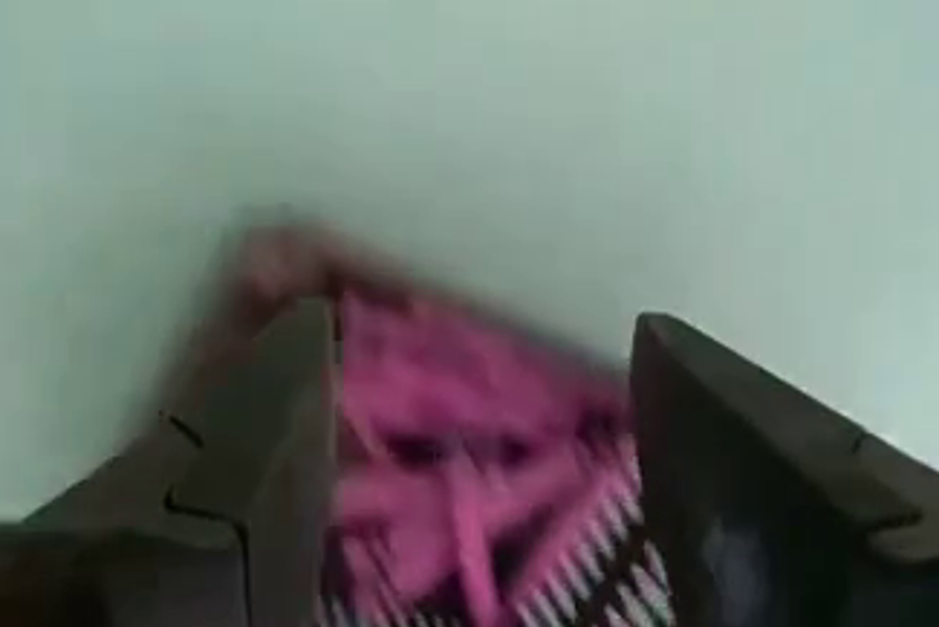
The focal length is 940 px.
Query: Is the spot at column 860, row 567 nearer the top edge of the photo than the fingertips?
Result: No.
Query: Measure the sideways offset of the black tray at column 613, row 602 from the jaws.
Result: Right: 1.7 inches.
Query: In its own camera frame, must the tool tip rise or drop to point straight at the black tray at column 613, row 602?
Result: Down.
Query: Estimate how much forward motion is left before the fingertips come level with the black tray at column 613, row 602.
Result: 3.6 inches.
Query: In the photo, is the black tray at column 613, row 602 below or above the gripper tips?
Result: Below.
